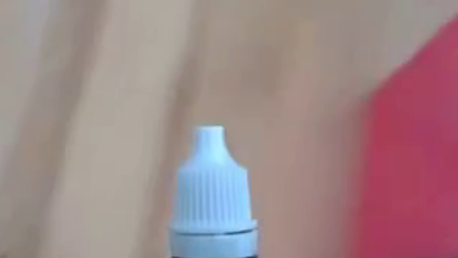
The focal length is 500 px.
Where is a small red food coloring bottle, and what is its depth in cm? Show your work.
Position in the image: (215, 226)
Endpoints: (173, 254), (256, 254)
Apparent span = 256 − 173 = 83 px
Physical span ≈ 1.6 cm
Depth = focal length × physical span / apparent span = 500 × 1.6 / 83 = 9.6 cm
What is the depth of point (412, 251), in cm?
25.6
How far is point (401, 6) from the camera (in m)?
0.30
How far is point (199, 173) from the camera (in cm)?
9.6
